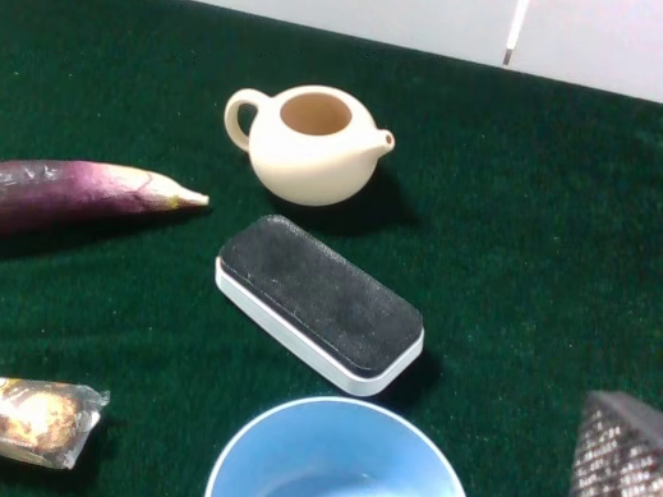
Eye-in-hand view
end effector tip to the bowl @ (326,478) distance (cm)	28
